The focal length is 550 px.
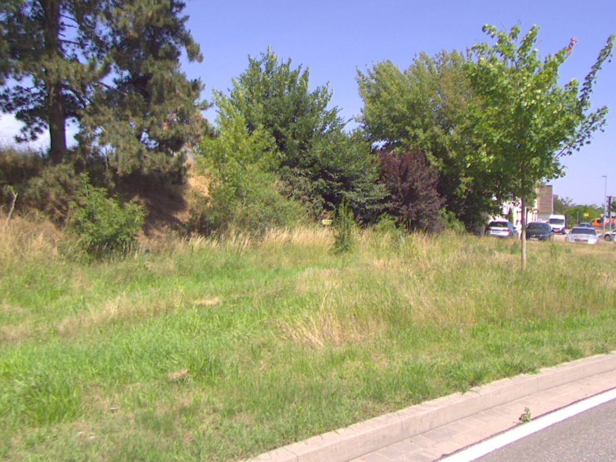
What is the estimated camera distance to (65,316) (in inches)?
286

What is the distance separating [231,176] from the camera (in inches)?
735

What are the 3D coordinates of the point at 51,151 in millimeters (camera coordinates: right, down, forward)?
(-7010, -2087, 14645)

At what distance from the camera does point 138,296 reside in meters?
9.40

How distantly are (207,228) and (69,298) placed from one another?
7.96 meters

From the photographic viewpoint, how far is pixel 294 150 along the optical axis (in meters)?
24.4

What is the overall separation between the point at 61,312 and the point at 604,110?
11.0 metres

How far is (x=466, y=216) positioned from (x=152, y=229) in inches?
1230

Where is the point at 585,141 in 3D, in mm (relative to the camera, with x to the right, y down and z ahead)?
(5841, -1818, 12146)

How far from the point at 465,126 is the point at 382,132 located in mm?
26200

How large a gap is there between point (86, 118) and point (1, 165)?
2.51m

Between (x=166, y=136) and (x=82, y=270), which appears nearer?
(x=82, y=270)

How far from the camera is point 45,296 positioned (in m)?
9.20

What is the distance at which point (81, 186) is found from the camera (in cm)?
1285

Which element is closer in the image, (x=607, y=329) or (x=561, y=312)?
(x=607, y=329)

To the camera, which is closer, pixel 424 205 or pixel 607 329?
pixel 607 329

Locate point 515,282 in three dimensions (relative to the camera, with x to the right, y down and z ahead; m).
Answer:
(3.42, 0.82, 9.49)

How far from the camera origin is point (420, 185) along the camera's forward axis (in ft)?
90.2

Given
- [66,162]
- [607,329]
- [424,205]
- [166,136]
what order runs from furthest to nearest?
[424,205], [166,136], [66,162], [607,329]

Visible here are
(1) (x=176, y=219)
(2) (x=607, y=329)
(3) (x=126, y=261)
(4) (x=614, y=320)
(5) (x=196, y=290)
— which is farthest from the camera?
(1) (x=176, y=219)

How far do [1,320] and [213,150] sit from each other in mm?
16588

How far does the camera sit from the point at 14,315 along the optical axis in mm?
7322

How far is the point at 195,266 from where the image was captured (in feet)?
40.9
